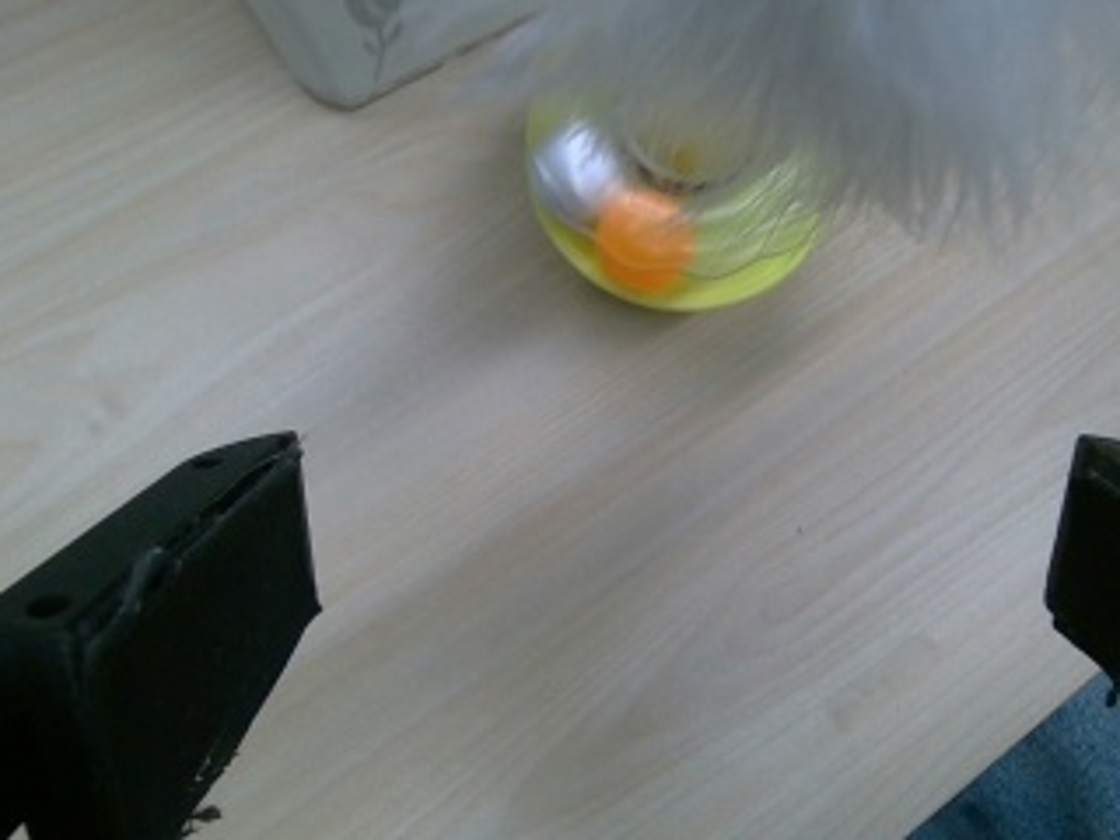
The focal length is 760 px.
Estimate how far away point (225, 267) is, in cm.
23.8
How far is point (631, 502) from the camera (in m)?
0.23
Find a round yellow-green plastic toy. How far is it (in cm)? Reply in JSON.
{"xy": [677, 246], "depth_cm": 19.9}
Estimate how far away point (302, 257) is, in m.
0.24
